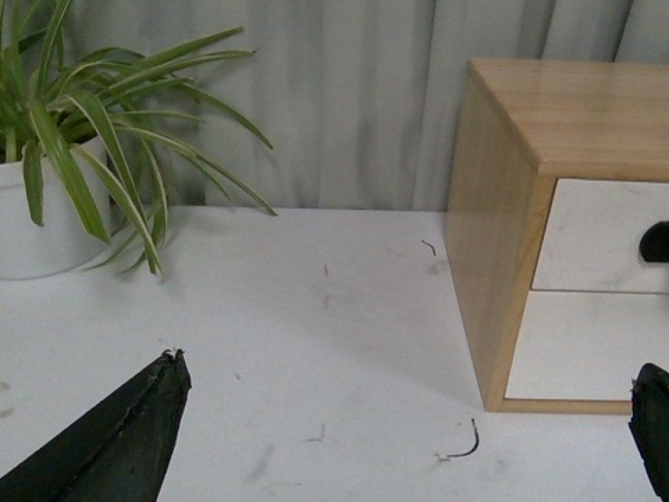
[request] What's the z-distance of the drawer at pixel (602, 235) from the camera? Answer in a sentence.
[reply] The depth is 33.2 cm.
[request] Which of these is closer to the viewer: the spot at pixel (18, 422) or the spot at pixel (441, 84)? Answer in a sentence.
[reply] The spot at pixel (18, 422) is nearer the lens.
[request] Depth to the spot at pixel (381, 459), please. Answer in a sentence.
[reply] Its depth is about 38.6 cm.
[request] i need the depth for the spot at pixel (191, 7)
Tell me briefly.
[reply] About 56.6 cm from the camera.
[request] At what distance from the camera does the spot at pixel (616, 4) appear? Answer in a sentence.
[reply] The camera is 54.3 cm from the spot at pixel (616, 4).
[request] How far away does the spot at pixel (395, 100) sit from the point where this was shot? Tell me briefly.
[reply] Estimated at 60.9 cm.
